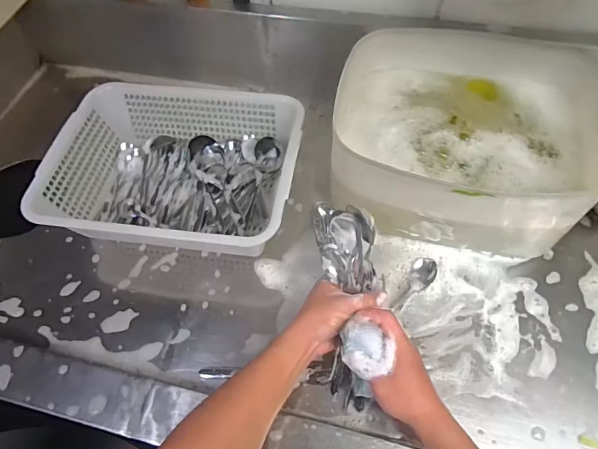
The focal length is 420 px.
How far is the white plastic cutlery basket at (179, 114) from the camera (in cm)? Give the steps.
Opposite edges: (46, 152), (291, 183)
Real size ≈ 42.0 cm
Size in pixels = √((291 - 46)² + (183 - 152)²) = 247 px
Depth = focal length · real size / size in pixels = 420 · 42.0 / 247 = 71.4 cm
